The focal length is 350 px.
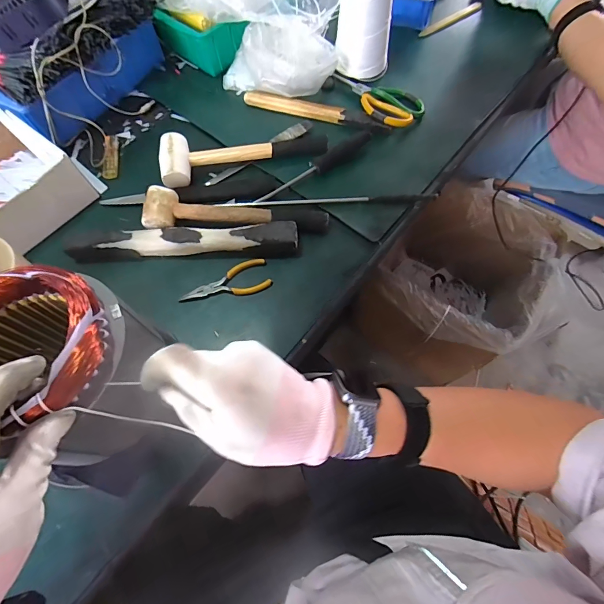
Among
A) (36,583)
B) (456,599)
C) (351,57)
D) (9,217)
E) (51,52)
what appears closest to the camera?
(456,599)

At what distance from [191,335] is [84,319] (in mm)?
181

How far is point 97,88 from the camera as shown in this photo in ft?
2.006

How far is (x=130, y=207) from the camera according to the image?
1.741 feet

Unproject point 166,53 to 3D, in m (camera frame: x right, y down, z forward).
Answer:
(-0.274, -0.503, 0.710)

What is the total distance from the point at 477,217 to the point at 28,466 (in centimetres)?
101.4

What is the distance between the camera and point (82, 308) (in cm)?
27.1

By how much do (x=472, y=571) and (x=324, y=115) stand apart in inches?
24.22

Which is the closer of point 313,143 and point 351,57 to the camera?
point 313,143

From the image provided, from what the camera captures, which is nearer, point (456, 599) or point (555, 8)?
point (456, 599)

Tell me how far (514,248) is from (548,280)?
0.128 meters

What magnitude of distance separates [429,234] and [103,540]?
111.6 cm

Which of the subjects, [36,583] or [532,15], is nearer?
[36,583]

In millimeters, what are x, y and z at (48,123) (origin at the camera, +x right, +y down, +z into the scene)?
(-400, -281, 553)

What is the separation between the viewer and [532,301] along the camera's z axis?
0.779 metres

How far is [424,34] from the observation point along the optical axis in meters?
0.709

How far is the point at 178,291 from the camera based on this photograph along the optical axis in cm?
46.8

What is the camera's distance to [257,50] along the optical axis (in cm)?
59.9

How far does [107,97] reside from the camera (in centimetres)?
63.4

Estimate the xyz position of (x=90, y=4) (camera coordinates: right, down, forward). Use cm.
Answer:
(-33.9, -47.7, 56.2)

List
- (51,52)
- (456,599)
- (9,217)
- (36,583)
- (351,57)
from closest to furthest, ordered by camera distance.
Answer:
1. (456,599)
2. (36,583)
3. (9,217)
4. (51,52)
5. (351,57)

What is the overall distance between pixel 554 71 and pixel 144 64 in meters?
0.918

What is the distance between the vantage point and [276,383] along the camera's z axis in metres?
0.245
